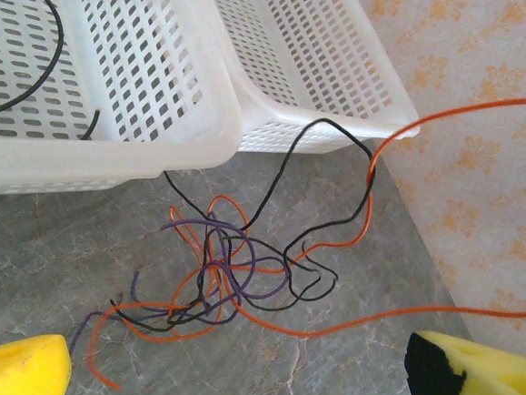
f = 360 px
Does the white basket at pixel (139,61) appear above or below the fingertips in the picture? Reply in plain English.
The white basket at pixel (139,61) appears above the fingertips in the picture.
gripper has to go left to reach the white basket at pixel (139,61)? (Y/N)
Y.
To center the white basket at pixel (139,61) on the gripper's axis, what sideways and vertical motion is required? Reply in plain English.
Shift 67 mm left and 63 mm up.
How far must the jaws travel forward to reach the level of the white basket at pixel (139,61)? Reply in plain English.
I'd say 197 mm.
